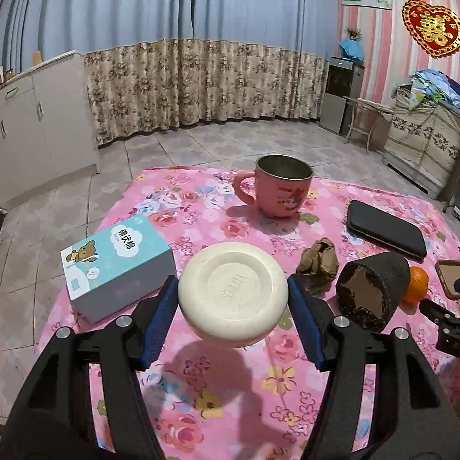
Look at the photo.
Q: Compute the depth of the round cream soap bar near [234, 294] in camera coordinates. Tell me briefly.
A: 103 mm, roughly.
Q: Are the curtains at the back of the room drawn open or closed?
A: The curtains are drawn closed.
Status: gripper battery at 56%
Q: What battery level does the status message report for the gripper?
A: The gripper battery is at 56%.
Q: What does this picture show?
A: A two-fingered gripper holds a round, cream-coloured object above a table with a floral cloth and several household items, in a tiled room with curtains.
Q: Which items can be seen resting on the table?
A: Blue and white box, pink mug, crumpled brown paper, dark cup, orange fruit, black case
